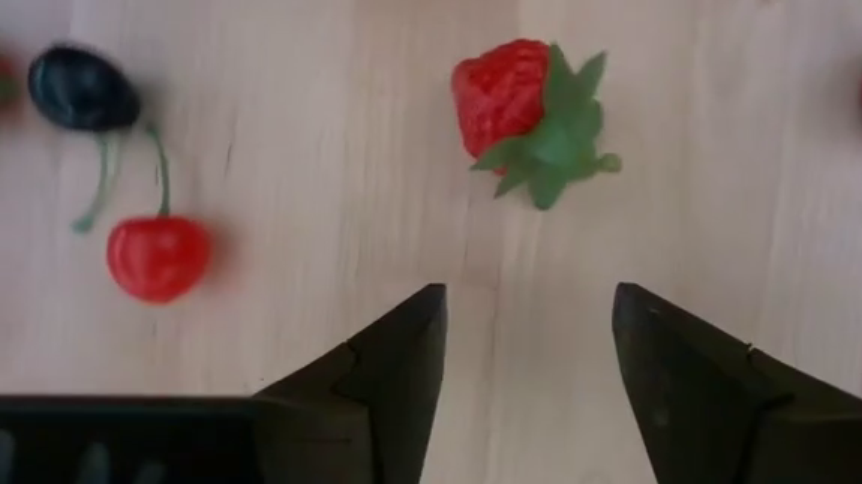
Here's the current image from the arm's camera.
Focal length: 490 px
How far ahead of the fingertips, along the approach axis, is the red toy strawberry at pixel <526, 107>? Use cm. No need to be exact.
1 centimetre.
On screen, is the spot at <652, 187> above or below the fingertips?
In the image, the spot at <652, 187> is above the fingertips.
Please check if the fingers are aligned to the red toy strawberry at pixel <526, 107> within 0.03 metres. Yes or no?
No.
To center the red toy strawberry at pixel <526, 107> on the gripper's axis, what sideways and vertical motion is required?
Shift 0.001 metres to the left and 0.043 metres up.
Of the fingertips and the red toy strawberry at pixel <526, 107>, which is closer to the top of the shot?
The red toy strawberry at pixel <526, 107> is closer to the top edge than the fingertips.
